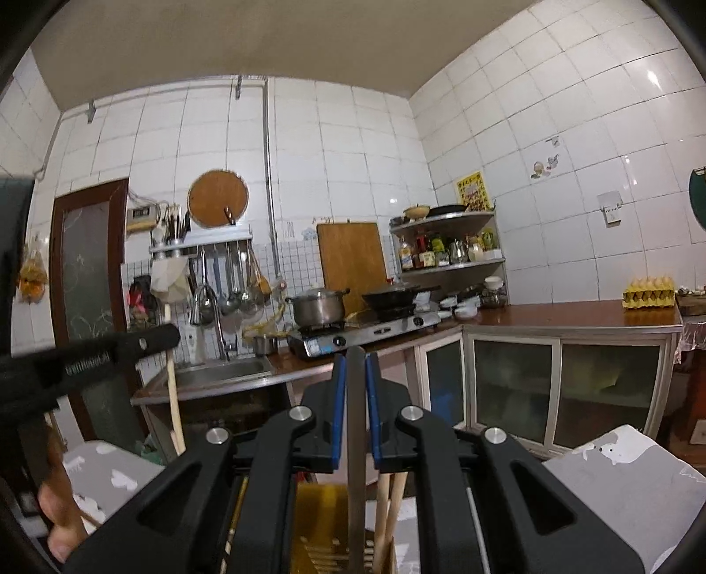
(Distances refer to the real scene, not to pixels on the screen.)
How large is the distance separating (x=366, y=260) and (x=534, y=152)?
1322mm

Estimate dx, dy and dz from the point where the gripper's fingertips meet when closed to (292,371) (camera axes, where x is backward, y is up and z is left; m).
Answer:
(-0.835, -0.264, 0.229)

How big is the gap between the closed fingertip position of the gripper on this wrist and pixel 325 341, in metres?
0.978

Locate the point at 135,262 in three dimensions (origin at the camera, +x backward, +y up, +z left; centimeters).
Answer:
(-115.4, 15.2, 122.2)

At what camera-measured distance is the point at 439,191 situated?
2.066 m

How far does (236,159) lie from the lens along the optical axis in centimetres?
144.1

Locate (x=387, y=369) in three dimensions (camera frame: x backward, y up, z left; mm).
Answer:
(-1178, -356, -147)

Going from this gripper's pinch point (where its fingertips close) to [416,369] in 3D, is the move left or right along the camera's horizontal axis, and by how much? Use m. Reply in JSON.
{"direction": "right", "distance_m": 0.287}

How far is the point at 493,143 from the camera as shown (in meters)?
1.495

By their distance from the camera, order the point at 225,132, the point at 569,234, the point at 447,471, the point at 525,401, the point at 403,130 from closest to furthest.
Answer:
the point at 447,471
the point at 525,401
the point at 569,234
the point at 225,132
the point at 403,130

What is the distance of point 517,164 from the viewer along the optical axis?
1.382 metres

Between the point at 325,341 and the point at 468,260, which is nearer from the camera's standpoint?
the point at 325,341

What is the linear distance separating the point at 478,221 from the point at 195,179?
1.845 m

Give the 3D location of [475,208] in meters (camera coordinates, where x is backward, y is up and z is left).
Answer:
(-1.780, 0.593, -0.885)

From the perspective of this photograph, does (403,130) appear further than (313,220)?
Yes

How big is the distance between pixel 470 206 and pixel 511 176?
0.426 metres

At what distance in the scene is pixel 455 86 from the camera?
1.619m

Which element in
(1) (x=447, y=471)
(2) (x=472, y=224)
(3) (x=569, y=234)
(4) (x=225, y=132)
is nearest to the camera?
(1) (x=447, y=471)

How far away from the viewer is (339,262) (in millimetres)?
1667

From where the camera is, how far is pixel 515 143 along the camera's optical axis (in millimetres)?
1347

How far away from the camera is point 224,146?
1.405 meters

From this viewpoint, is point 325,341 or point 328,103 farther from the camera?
point 328,103

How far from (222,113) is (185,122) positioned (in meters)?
0.268

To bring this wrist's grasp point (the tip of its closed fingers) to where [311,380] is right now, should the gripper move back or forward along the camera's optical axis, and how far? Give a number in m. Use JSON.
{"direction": "forward", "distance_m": 0.877}

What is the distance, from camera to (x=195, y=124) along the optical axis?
131.2 centimetres

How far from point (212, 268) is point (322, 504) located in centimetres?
142.4

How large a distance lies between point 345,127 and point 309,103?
0.342m
